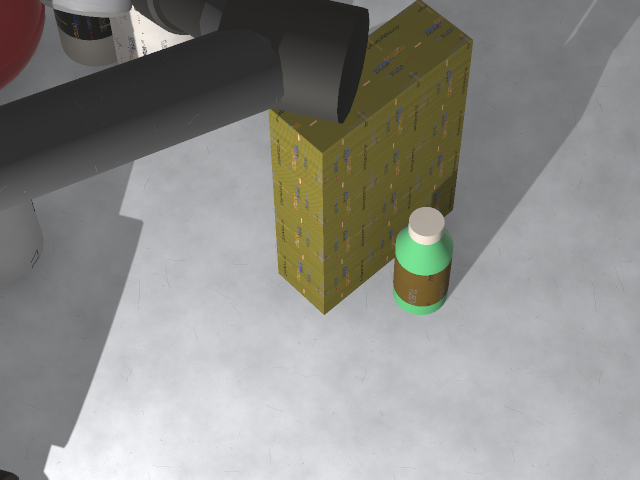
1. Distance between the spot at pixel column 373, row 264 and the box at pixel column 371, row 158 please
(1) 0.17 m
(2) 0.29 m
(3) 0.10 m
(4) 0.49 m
(1) 0.17 m
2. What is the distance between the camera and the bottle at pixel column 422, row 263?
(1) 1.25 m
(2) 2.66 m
(1) 1.25 m
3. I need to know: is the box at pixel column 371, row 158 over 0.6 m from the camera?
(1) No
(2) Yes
(2) Yes
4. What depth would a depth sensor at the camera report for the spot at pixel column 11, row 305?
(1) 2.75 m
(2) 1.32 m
(2) 1.32 m
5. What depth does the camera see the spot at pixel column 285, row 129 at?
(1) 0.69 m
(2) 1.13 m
(2) 1.13 m
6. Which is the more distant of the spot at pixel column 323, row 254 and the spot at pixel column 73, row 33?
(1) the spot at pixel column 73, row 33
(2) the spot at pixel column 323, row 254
(1) the spot at pixel column 73, row 33
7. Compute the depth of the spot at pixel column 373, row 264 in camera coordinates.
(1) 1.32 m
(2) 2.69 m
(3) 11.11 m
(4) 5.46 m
(1) 1.32 m
